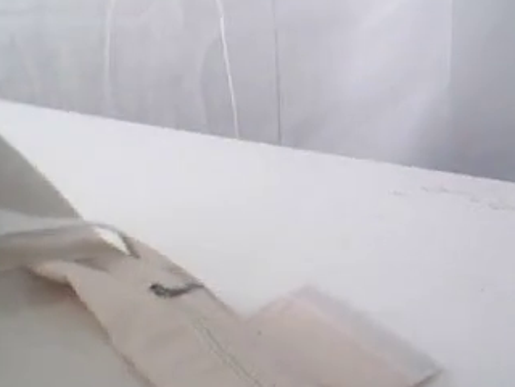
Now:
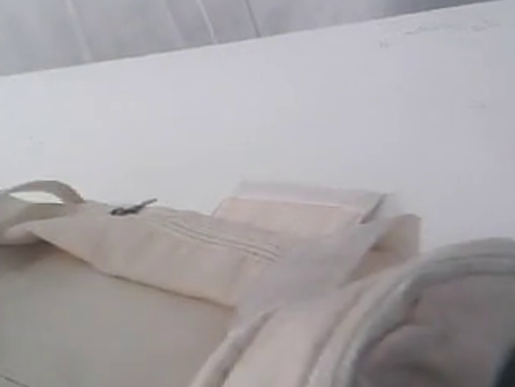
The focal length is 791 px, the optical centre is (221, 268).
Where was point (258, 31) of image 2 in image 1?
[280, 136]
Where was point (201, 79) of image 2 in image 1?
[214, 169]
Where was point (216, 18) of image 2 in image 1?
[244, 112]
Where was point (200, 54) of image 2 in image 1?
[219, 142]
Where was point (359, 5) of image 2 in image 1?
[385, 143]
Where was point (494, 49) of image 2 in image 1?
[506, 231]
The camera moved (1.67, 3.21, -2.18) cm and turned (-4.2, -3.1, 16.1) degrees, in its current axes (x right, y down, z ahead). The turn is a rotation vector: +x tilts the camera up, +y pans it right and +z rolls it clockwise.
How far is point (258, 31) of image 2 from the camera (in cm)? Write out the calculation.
In image 1: (280, 136)
Lens distortion: small
Corrected for the turn = (280, 136) rotated by (4.2, 3.1, -16.1) degrees = (276, 58)
Shift in y = 58 - 31 = 27 px
Pixels from centre = 58 - 268 = -210 px
Depth = (focal length × move down - pixels from centre × move ahead) / shift = (791 × 3.21 - (-210) × (-2.18)) / 27 = (2539.11 - 457.8) / 27 = 2081.31 / 27 = 77.1 cm
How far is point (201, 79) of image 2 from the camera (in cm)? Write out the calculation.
In image 1: (214, 169)
Lens distortion: small
Corrected for the turn = (214, 169) rotated by (4.2, 3.1, -16.1) degrees = (221, 110)
Shift in y = 110 - 79 = 31 px
Pixels from centre = 110 - 268 = -158 px
Depth = (focal length × move down - pixels from centre × move ahead) / shift = (791 × 3.21 - (-158) × (-2.18)) / 31 = (2539.11 - 344.44) / 31 = 2194.67 / 31 = 70.8 cm
